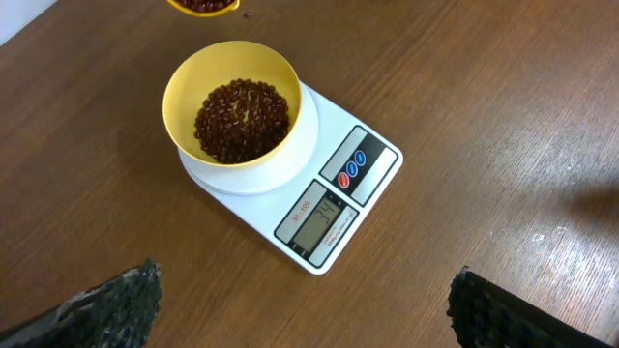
- Could you tell me how far to the left or right the pale yellow bowl at (230, 61) is from the fingers?
- left by 76 mm
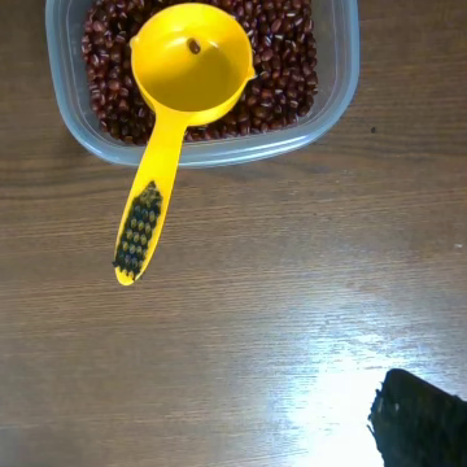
- Could you tell me how far to the left or right the yellow scoop is from the fingers?
- right by 5 mm
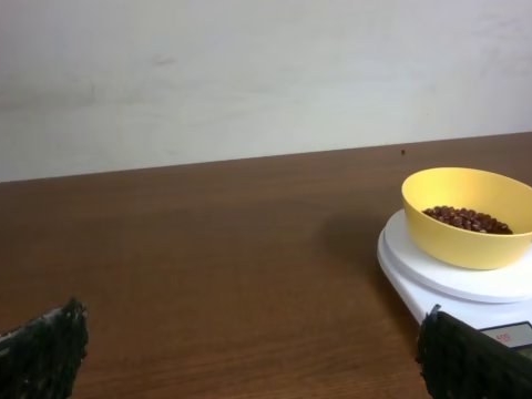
- Could you tell me how far to the left or right the scale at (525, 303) is from the fingers?
- right by 217 mm
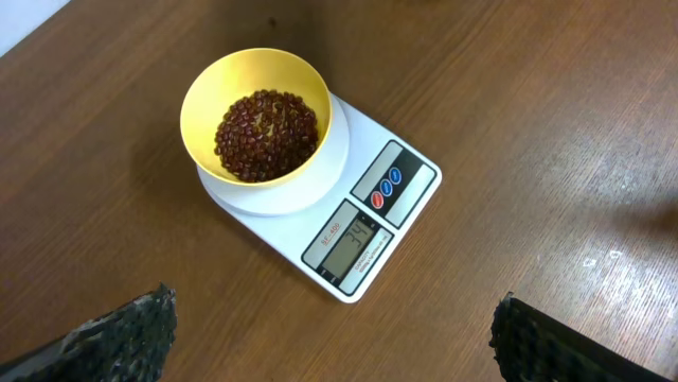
- Could you tell me how far to the left or right the pale yellow bowl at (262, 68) is from the fingers?
- left by 68 mm
